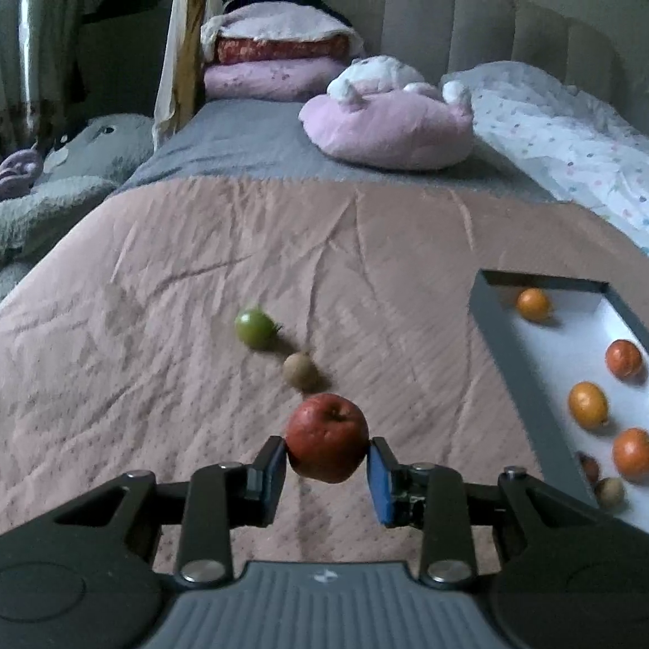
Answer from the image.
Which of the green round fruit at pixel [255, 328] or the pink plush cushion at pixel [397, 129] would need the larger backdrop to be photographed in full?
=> The pink plush cushion
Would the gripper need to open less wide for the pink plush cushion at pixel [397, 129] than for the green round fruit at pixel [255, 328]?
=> No
